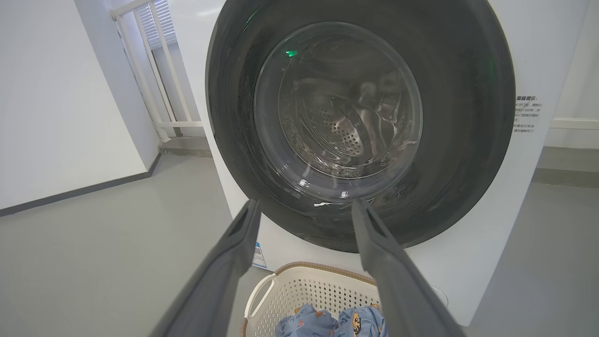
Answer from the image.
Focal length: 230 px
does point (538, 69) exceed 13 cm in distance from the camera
Yes
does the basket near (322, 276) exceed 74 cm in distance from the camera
No
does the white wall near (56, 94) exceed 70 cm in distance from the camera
Yes
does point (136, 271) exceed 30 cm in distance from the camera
Yes
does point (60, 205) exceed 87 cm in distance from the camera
Yes
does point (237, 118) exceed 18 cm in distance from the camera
Yes
